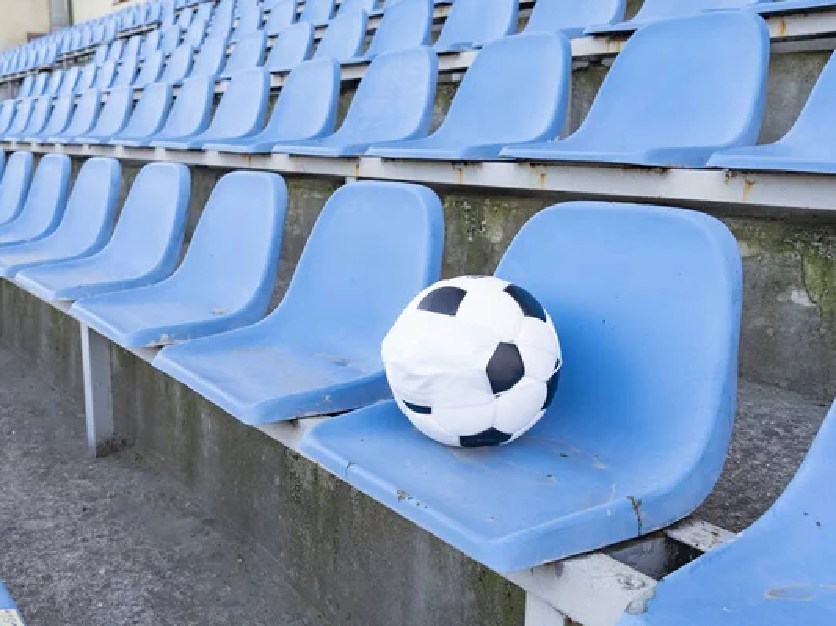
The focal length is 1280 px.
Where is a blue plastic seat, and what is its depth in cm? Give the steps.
Pixel: (601, 393)
Opposite edges: (435, 534), (736, 248)
Apparent span = √((736 - 435)² + (534 - 248)²) = 415 px
Physical span ≈ 50.8 cm
Depth = focal length · physical span / apparent span = 1280 · 50.8 / 415 = 156.7 cm
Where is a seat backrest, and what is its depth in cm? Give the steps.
Pixel: (637, 317)
Opposite edges: (577, 201), (703, 449)
Apparent span = √((703 - 577)² + (449 - 201)²) = 278 px
Physical span ≈ 35.0 cm
Depth = focal length · physical span / apparent span = 1280 · 35.0 / 278 = 161.2 cm
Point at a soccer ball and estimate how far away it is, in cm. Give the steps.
Pixel: (472, 361)
Opposite edges: (385, 363), (560, 360)
Apparent span = √((560 - 385)² + (363 - 360)²) = 175 px
Physical span ≈ 21.6 cm
Depth = focal length · physical span / apparent span = 1280 · 21.6 / 175 = 158.0 cm
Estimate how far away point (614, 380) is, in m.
1.636
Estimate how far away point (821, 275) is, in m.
2.072
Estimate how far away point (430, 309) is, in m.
1.622
